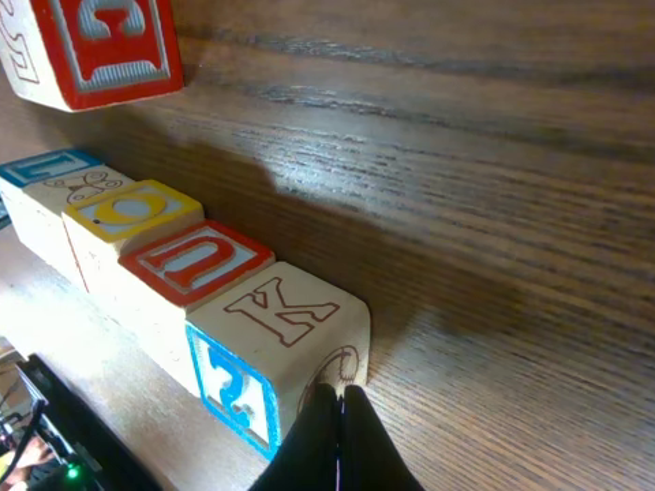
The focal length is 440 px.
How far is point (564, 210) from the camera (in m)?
0.066
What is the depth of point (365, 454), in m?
0.063
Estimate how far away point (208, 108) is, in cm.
11.1
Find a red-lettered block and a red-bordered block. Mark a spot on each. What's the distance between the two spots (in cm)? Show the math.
Red-lettered block: pixel (86, 49), depth ≈ 9.3 cm
Red-bordered block: pixel (198, 261), depth ≈ 11.1 cm
Offset in the image plane ≈ 4.9 cm
Depth offset = 11.1 - 9.3 = 1.8 cm
Distance = sqrt(offset in the image plane^2 + depth offset^2) = sqrt(4.9^2 + 1.8^2) = 5.2 cm
